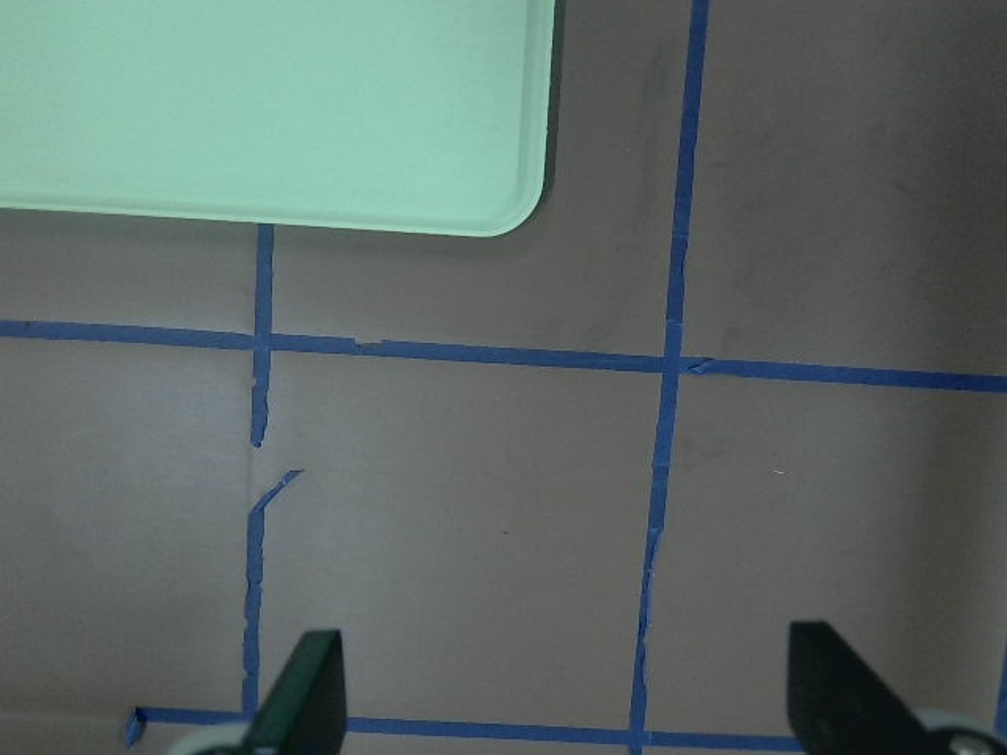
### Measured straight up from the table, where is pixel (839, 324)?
It's 0.000 m up.

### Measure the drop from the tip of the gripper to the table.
The tips are 0.278 m up.

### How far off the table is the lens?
It's 0.430 m up.

